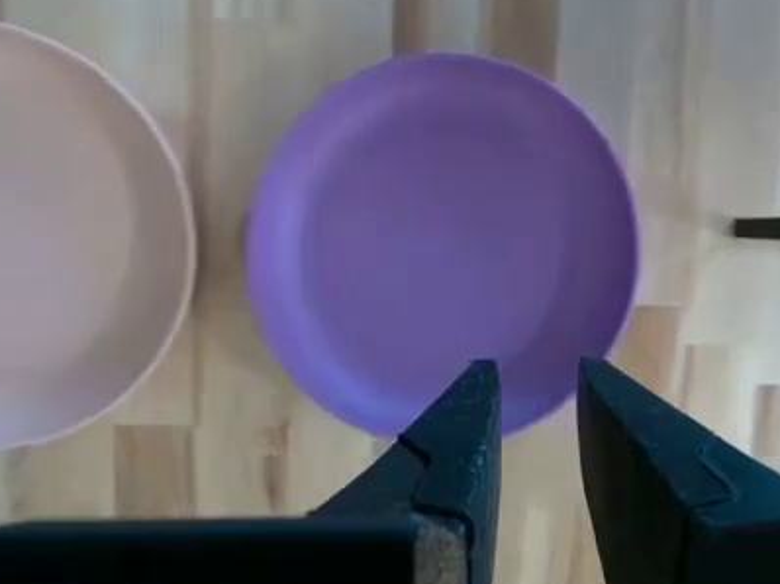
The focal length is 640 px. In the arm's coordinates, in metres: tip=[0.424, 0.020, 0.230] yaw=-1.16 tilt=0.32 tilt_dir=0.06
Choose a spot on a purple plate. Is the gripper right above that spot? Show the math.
Purple plate: at (443, 236)
Spot straight below the gripper: (451, 288)
Gap right in the picture ≈ -0.003 m
Gap up in the picture ≈ 0.028 m
Picture right, in the arm's axes = (cos(yaw), sin(yaw)) = (cos(-1.16), sin(-1.16)) = (0.399, -0.917)
Picture up, in the arm's axes = (-sin(yaw), cos(yaw)) = (0.917, 0.399)
Move = gap right × picture right + gap up × picture up = -0.003 × (0.399, -0.917) + 0.028 × (0.917, 0.399) = (0.024, 0.014) m
Target = tip + move = (0.424, 0.020) + (0.024, 0.014) = (0.448, 0.034) m
Distance to move = √(0.024² + 0.014²) = 0.028 m
Lined up (within 0.02 m)? 0.028 ≥ 0.02, so no
